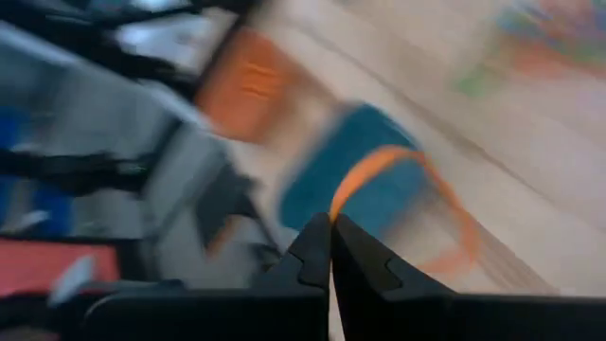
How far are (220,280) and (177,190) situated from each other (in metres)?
0.899

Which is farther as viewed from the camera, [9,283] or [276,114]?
[9,283]

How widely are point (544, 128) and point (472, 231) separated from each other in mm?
99

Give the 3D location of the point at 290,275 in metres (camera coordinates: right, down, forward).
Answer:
(-0.003, 0.021, 0.063)

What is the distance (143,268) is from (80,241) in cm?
46.5

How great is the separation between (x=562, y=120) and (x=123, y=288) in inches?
54.39

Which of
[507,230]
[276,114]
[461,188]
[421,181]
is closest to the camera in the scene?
[507,230]

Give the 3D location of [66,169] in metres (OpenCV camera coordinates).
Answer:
(-0.463, -0.007, 0.592)

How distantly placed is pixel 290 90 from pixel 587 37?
0.314 m

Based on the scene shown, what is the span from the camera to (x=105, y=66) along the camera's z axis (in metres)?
0.493

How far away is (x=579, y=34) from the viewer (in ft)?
0.790

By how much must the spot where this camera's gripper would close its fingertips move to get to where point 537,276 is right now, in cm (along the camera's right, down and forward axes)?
(16.1, 5.7, 11.3)

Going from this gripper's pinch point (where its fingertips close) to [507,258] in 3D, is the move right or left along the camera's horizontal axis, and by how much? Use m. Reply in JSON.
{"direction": "right", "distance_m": 0.148}

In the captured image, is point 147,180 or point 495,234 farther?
point 147,180

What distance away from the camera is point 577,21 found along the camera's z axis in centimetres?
24.5

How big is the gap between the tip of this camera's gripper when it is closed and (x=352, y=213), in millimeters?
231

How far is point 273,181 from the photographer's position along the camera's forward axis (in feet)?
1.423

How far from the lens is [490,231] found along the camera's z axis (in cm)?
24.8

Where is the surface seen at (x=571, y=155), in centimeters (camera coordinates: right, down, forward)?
(20.0, -1.3, 22.6)

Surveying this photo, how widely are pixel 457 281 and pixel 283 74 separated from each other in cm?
32.0

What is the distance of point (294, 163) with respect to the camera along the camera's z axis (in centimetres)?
41.4

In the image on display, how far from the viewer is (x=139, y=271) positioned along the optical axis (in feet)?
7.174

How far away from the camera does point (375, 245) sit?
7.8cm

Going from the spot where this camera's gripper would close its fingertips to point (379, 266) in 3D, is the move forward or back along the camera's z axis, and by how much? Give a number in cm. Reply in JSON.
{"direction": "back", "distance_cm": 4.2}

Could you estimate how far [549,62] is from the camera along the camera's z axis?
0.817 feet

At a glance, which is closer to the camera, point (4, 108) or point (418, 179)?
point (418, 179)

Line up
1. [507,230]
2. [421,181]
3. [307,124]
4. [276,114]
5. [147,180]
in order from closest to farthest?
[507,230], [421,181], [307,124], [276,114], [147,180]
